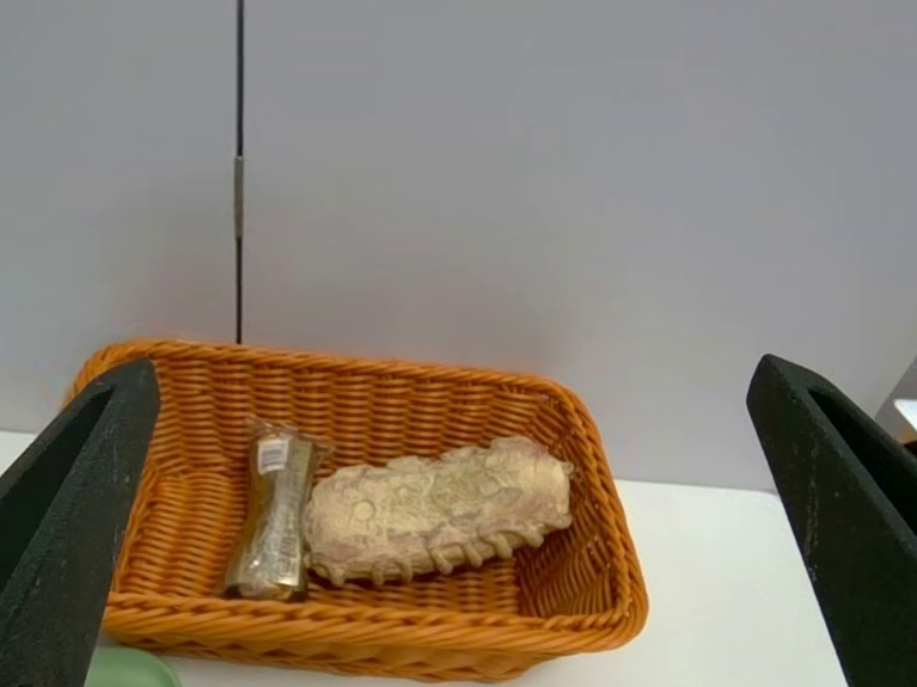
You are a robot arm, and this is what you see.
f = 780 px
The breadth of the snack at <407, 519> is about 6.4 centimeters.
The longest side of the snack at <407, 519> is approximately 14.2 centimeters.
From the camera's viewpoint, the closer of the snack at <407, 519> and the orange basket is the orange basket.
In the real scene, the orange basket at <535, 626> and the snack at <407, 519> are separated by 10.3 centimeters, point to point.
